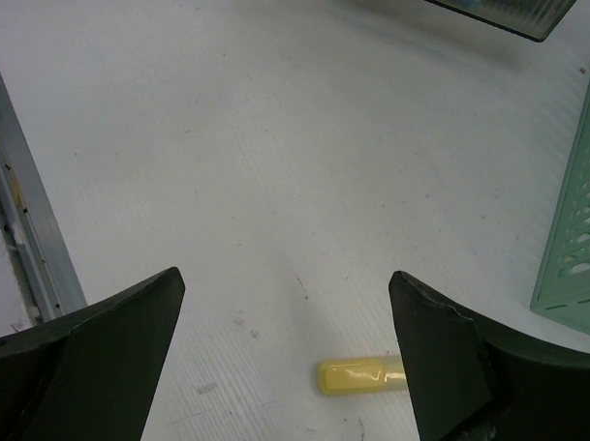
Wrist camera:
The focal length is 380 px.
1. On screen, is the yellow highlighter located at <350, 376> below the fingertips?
Yes.
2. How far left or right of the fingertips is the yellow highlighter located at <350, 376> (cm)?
Right by 4.0cm.
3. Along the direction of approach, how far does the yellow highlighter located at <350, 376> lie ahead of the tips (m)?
Approx. 0.010m.
